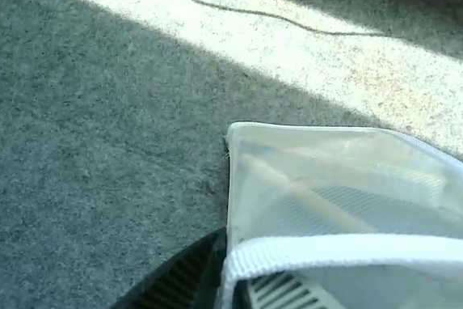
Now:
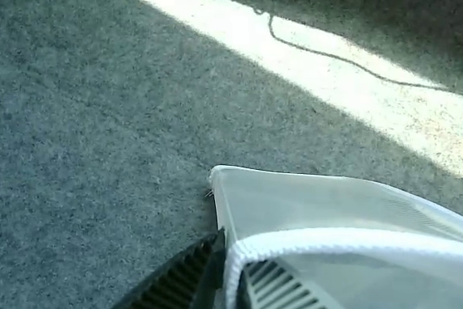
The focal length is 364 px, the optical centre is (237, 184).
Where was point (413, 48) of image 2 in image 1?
out of view
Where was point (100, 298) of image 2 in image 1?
[40, 307]
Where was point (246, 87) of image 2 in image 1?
[170, 59]
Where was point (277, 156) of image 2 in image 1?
[211, 129]
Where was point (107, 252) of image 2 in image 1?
[41, 258]
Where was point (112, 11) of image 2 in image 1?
out of view
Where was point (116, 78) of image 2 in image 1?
[26, 67]
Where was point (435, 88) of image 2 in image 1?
[371, 34]
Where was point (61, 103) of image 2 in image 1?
out of view
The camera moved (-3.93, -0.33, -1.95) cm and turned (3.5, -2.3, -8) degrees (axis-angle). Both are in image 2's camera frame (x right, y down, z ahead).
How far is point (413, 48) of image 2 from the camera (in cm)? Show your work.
In image 1: out of view, so can't triangulate
Estimated depth ~ 35.1 cm
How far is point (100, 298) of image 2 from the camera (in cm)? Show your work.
In image 1: (40, 307)
Lens distortion: small
Corrected for the turn = (40, 307) rotated by (-3.5, 2.3, 8) degrees = (38, 301)
Shift in x = 38 - 100 = -62 px
Pixels from centre = 38 - 237 = -199 px
Depth = (focal length * move right - pixels from centre * move ahead) / shift = (364 * (-3.93) - (-199) * (-1.95)) / (-62) = (-1430.52 - 388.05) / (-62) = -1818.57 / (-62) = 29.3 cm
